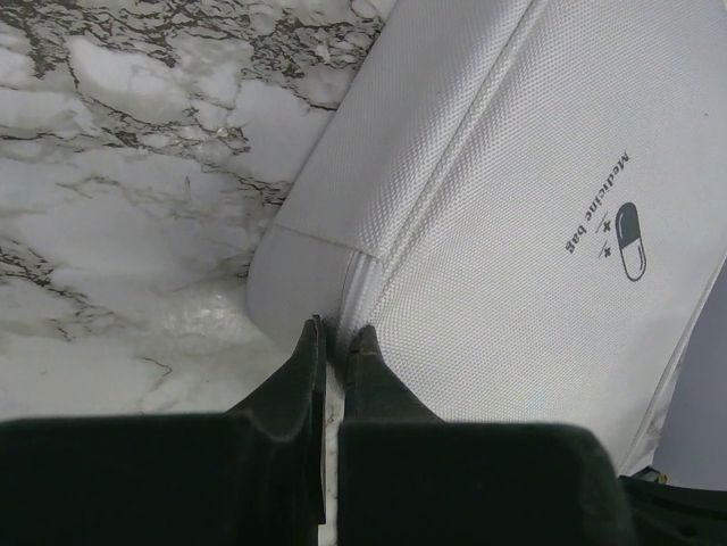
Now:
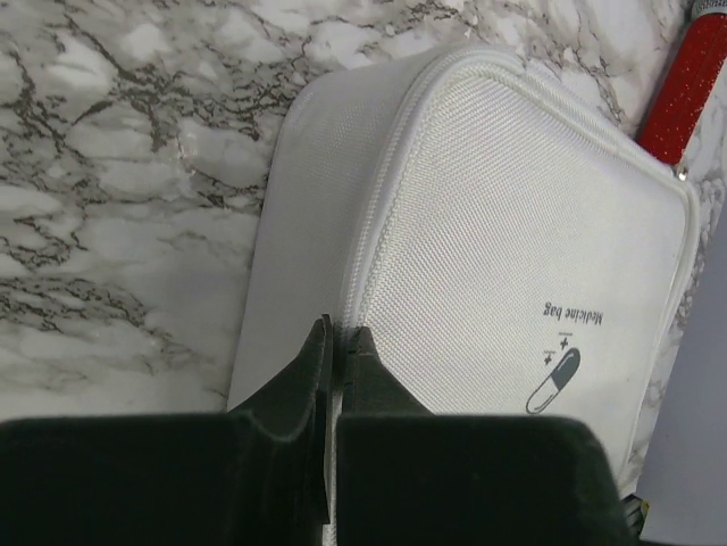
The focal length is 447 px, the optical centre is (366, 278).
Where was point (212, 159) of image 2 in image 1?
[118, 89]
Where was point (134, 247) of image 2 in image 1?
[27, 193]
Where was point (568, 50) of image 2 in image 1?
out of view
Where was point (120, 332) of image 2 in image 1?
[21, 293]
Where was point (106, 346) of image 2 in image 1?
[4, 308]
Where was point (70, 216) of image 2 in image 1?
out of view
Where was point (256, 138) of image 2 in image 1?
[171, 64]
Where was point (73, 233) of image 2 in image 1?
out of view
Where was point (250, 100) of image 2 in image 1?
[159, 18]
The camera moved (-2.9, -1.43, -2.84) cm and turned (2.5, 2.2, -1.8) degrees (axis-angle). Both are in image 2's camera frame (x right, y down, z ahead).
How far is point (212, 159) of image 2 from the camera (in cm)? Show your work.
Match in image 1: (118, 89)
Lens distortion: small
With the camera's turn undone = (118, 89) rotated by (-2.5, -2.2, 1.8) degrees = (106, 100)
Shift in x = 106 − 212 = -106 px
Pixels from centre = 106 − 366 = -260 px
Depth = (focal length × move right − pixels from centre × move ahead) / shift = (447 × (-2.9) − (-260) × (-2.84)) / (-106) = (-1296.3 − 738.4) / (-106) = -2034.7 / (-106) = 19.2 cm
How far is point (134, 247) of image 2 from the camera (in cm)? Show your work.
Match in image 1: (27, 193)
Lens distortion: small
With the camera's turn undone = (27, 193) rotated by (-2.5, -2.2, 1.8) degrees = (5, 200)
Shift in x = 5 − 134 = -129 px
Pixels from centre = 5 − 366 = -361 px
Depth = (focal length × move right − pixels from centre × move ahead) / shift = (447 × (-2.9) − (-361) × (-2.84)) / (-129) = (-1296.3 − 1025.24) / (-129) = -2321.54 / (-129) = 18.0 cm
